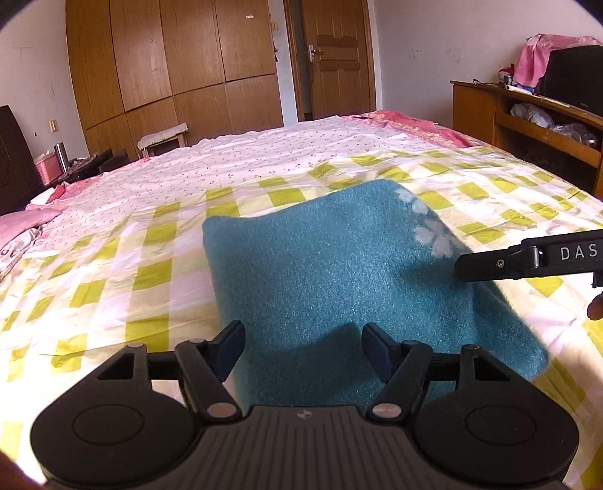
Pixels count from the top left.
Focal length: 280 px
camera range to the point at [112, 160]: 122.6 cm
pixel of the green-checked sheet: [113, 264]
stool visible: yep
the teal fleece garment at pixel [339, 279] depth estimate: 20.2 cm
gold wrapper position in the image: can't see any gold wrapper
